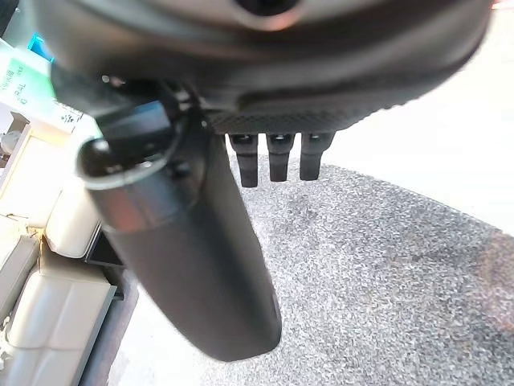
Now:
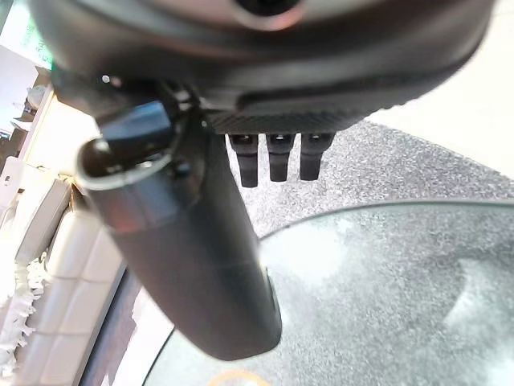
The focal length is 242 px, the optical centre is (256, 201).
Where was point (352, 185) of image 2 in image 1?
[345, 239]
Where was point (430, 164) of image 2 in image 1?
[426, 219]
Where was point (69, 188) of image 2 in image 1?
[37, 244]
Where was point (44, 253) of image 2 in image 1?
[7, 319]
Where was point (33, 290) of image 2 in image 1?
out of view
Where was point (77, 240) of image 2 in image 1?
[43, 304]
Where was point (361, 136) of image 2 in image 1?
[349, 186]
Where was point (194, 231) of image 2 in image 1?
on the gripper
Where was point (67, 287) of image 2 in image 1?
[31, 359]
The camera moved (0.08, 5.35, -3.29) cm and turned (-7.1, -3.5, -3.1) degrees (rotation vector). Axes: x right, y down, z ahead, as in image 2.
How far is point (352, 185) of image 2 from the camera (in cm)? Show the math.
Same point in image 1: (345, 239)
Lens distortion: small
Without the rotation = (345, 239) rotated by (7.1, 3.5, 3.1) degrees = (359, 214)
Parallax in y = 214 - 185 = 29 px
Pixels from centre = 214 - 201 = 13 px
Depth = (focal length * move down - pixels from centre * move ahead) / parallax = (242 * 5.35 - 13 * (-3.29)) / 29 = (1294.7 - (-42.77)) / 29 = 1337.47 / 29 = 46.1 cm
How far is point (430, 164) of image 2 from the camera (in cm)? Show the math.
Same point in image 1: (426, 219)
Lens distortion: small
Without the rotation = (426, 219) rotated by (7.1, 3.5, 3.1) degrees = (448, 199)
Parallax in y = 199 - 164 = 35 px
Pixels from centre = 199 - 201 = -2 px
Depth = (focal length * move down - pixels from centre * move ahead) / parallax = (242 * 5.35 - (-2) * (-3.29)) / 35 = (1294.7 - 6.58) / 35 = 1288.12 / 35 = 36.8 cm
